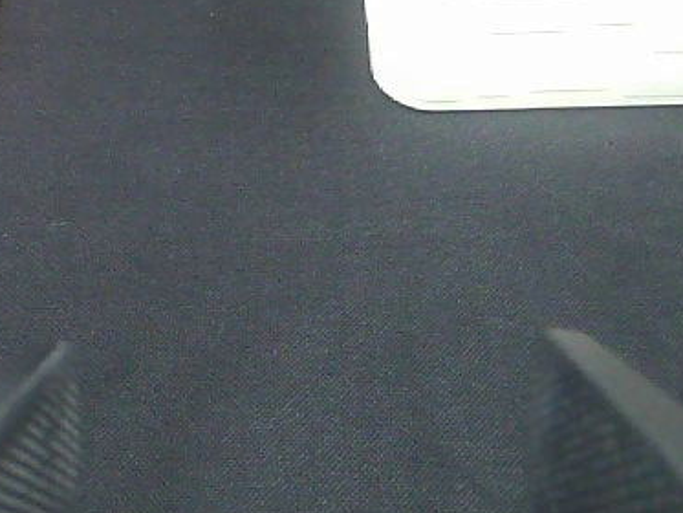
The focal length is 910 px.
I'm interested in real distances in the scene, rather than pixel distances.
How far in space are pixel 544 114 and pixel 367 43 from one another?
0.10m

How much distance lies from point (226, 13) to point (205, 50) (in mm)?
31

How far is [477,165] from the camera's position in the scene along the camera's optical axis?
45.8 centimetres

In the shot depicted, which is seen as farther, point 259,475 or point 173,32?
point 173,32

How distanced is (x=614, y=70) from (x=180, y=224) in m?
0.22

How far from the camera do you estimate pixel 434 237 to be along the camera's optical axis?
1.418ft

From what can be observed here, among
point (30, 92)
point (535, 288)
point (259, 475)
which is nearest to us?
point (259, 475)

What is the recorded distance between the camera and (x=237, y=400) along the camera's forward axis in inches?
15.10

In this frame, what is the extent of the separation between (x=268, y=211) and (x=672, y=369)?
7.46 inches

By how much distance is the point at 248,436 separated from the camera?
375 mm

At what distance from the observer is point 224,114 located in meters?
0.47

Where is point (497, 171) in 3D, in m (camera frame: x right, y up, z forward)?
(0.077, 0.042, 0.456)

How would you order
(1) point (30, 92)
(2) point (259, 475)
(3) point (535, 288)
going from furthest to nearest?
(1) point (30, 92), (3) point (535, 288), (2) point (259, 475)

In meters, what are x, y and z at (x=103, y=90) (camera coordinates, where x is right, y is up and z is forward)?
(-0.127, 0.088, 0.478)

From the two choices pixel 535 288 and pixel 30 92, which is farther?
pixel 30 92

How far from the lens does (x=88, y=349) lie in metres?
0.39

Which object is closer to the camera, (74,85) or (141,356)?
(141,356)

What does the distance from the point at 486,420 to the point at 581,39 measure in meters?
0.18

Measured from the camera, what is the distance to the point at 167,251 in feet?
1.39

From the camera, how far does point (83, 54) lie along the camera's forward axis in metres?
0.49

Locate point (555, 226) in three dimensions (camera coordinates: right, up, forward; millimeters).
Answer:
(101, 15, 438)

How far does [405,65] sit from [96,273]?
0.18 metres

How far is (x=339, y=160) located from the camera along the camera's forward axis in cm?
45.6
